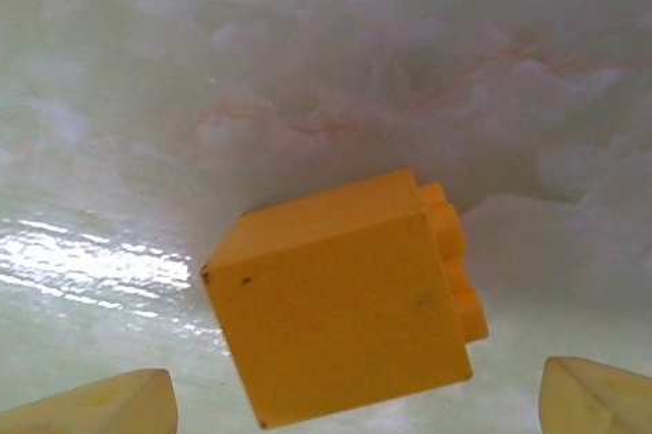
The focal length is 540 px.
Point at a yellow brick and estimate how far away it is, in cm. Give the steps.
Position in the image: (343, 309)
Edge pixels: (224, 333), (463, 266)
Span in pixels = √((463 − 224)² + (333 − 266)²) = 248 px
True span ≈ 4.3 cm
Depth = focal length × true span ÷ span in pixels = 540 × 4.3 ÷ 248 = 9.4 cm
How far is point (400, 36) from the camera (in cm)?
10.9
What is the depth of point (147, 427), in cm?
8.2
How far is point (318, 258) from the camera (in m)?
0.09
